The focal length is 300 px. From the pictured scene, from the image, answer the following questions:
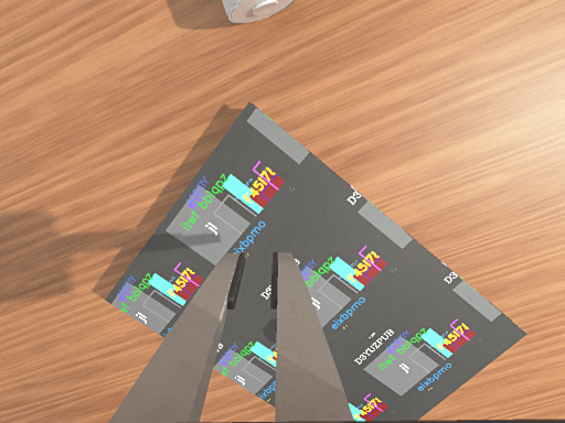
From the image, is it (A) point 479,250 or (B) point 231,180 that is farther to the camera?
(A) point 479,250

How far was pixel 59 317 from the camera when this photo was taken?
19.7cm

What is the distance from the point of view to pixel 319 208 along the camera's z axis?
159 mm

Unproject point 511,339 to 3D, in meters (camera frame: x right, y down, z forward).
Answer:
(0.137, 0.077, 0.181)

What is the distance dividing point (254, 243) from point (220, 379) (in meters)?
0.112

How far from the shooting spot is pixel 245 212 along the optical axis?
0.160 meters

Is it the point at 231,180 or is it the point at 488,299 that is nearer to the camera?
the point at 231,180

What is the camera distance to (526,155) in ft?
0.532

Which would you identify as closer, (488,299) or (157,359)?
(157,359)

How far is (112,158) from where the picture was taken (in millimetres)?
166

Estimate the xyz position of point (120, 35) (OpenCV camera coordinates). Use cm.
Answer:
(-7.9, -8.6, 14.9)

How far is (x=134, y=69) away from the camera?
0.153m

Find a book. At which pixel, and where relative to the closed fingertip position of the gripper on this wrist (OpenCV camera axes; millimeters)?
(345,263), offset (45, 9, 35)

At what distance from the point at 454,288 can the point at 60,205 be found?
0.230m

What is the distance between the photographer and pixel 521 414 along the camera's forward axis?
0.214 metres

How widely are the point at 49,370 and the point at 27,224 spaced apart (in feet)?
0.356

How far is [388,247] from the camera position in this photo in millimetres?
165

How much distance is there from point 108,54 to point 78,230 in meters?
0.100
